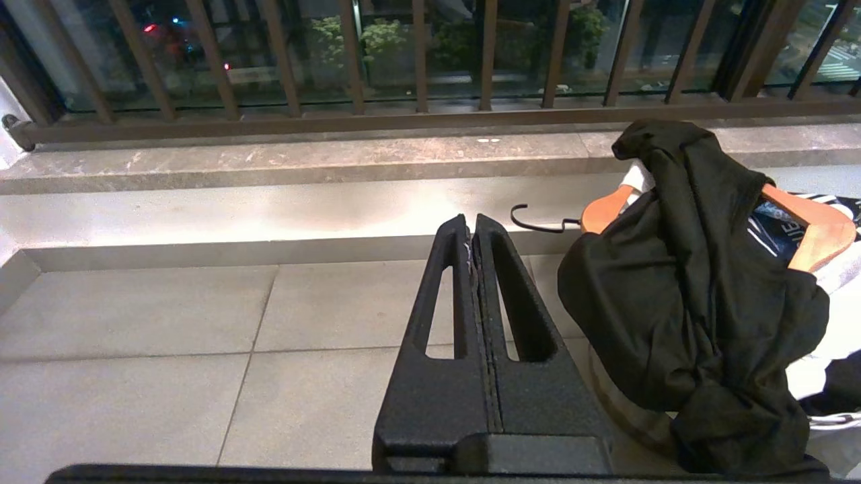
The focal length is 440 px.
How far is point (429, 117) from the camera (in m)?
0.868
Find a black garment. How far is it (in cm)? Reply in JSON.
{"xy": [679, 290], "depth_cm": 51.6}
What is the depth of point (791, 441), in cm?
40.6
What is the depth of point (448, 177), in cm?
86.5
